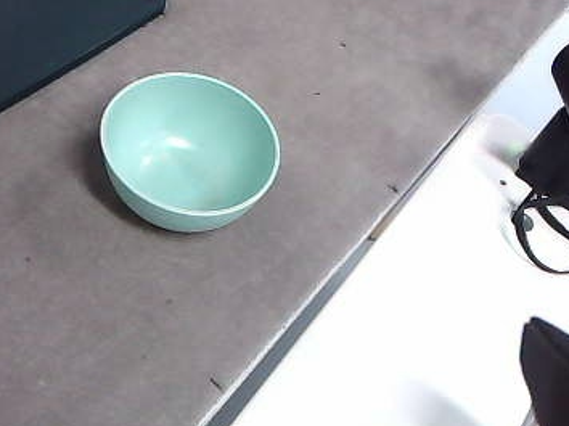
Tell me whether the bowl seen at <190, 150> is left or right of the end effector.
Pretty sure it's left.
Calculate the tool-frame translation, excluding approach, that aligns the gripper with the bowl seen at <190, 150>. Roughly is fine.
Go 5 centimetres left and 11 centimetres down.
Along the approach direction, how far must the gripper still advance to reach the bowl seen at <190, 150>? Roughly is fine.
40 centimetres in the pointing direction.
